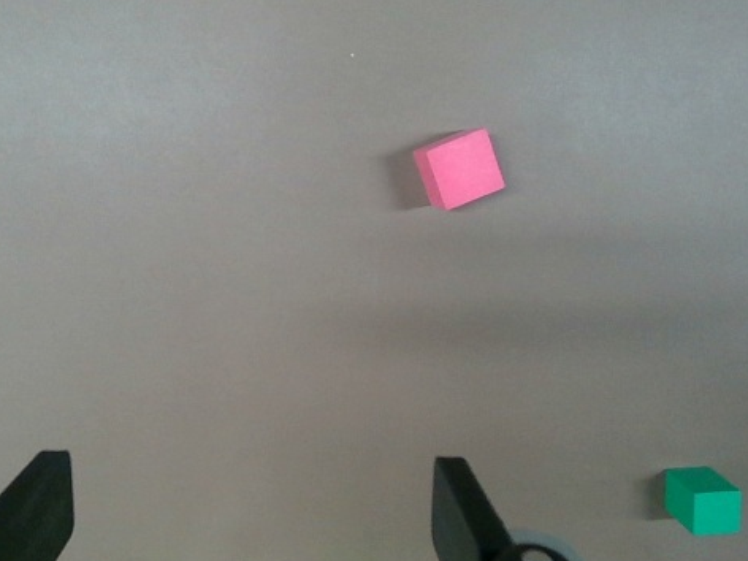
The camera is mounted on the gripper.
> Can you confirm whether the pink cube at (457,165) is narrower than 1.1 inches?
No.
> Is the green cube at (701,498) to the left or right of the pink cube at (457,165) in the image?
Right.
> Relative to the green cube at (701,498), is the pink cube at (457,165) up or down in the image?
Up.
